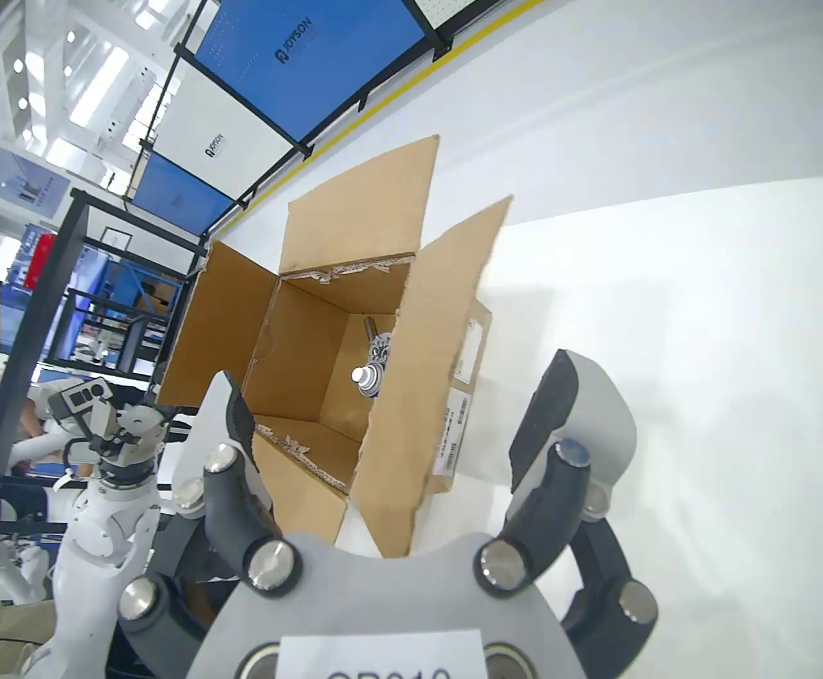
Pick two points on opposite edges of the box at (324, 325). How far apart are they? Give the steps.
Actual size ≈ 41.2 cm
Edge pixels: (192, 293), (479, 364)
Size in pixels = √((479 - 192)² + (364 - 293)²) = 296 px
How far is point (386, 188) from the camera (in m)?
0.318
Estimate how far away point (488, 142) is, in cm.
133.5
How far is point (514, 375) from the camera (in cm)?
36.4
